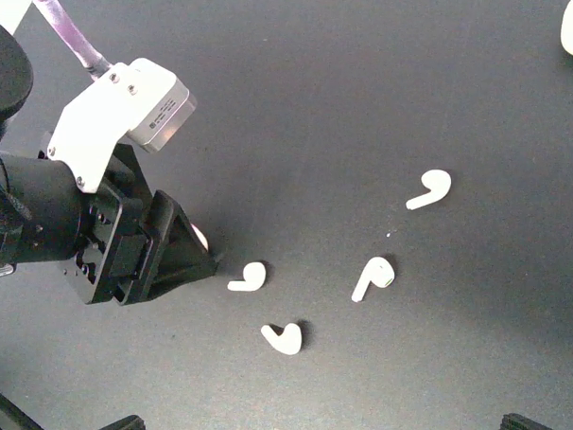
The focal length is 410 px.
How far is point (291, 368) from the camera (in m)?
0.260
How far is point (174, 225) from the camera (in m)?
0.243
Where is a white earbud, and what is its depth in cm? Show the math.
Pixel: (437, 180)
Endpoints: (422, 205), (443, 170)
Size in the image = √((443 − 422)² + (205 − 170)²) = 41 px
Actual size ≈ 2.6 cm
Distance from the camera = focal length × actual size ÷ size in the image = 410 × 2.6 ÷ 41 = 26.0 cm
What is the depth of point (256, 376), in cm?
26.8
